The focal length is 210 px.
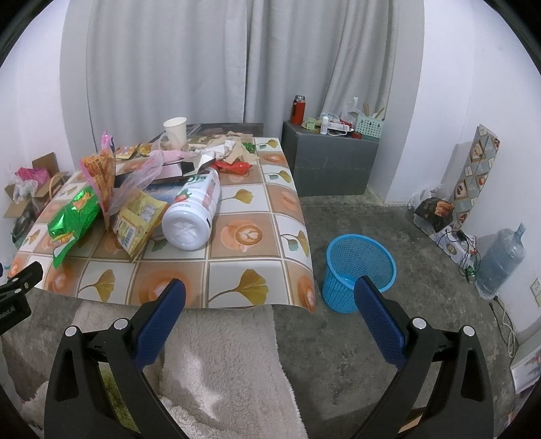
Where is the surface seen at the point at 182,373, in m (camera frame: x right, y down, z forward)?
(-0.093, 0.161, 0.166)

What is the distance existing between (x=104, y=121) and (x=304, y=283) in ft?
5.118

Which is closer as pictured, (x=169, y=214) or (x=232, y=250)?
(x=169, y=214)

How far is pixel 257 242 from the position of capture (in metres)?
0.291

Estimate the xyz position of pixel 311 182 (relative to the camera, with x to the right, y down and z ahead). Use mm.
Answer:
(265, -247, 1229)

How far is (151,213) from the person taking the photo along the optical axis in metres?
0.249

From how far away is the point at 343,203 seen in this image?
1.267 m

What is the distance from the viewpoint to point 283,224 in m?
0.335

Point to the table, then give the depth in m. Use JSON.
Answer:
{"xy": [236, 259], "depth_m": 0.264}

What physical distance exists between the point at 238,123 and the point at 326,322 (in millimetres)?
1047

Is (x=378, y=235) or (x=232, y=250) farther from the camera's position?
(x=378, y=235)

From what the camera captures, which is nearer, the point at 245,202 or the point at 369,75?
the point at 245,202

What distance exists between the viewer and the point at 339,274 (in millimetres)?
802

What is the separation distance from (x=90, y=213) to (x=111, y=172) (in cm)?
8.1

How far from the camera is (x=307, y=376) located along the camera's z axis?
0.522 meters

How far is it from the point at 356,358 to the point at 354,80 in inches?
61.67

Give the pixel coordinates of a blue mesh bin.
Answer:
(358,269)

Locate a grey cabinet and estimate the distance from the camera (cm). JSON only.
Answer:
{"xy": [331, 165], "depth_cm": 116.8}

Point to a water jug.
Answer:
(500, 263)

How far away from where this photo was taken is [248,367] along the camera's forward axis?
18.7cm

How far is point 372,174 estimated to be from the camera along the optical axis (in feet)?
4.481
